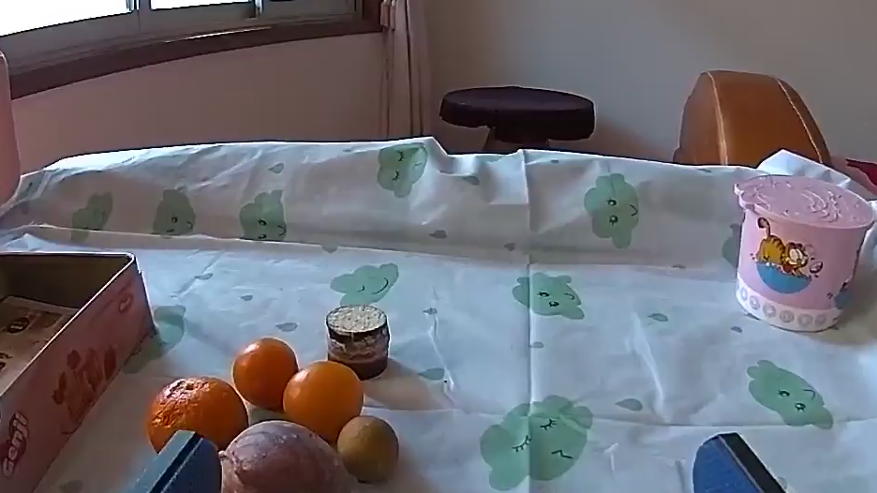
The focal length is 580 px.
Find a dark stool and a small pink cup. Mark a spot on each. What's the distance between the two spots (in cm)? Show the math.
Dark stool: at (523, 117), depth ≈ 202.1 cm
Small pink cup: at (804, 228), depth ≈ 30.8 cm
Difference across the image ≈ 52.8 cm
Depth difference = 202.1 - 30.8 = 171.3 cm
Total distance = sqrt(difference across the image^2 + depth difference^2) = sqrt(52.8^2 + 171.3^2) = 179.3 cm
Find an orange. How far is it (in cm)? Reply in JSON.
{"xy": [205, 405], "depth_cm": 22.2}
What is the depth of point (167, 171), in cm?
48.3
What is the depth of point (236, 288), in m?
0.38
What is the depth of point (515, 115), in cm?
201.9
